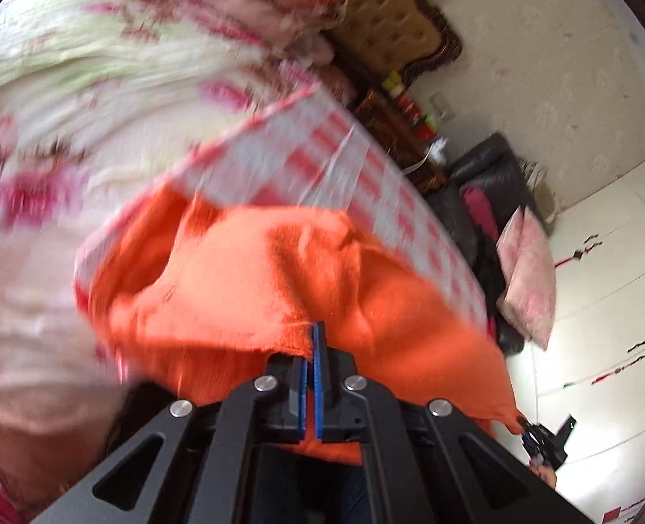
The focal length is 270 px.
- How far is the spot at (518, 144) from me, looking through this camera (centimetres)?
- 124.8 centimetres
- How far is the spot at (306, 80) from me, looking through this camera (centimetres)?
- 84.3 centimetres
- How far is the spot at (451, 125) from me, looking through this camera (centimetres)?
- 133.6 centimetres
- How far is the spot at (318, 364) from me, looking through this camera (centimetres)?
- 9.0 centimetres
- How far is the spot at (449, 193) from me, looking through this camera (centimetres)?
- 113.7 centimetres
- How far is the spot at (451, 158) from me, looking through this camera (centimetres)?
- 146.8 centimetres
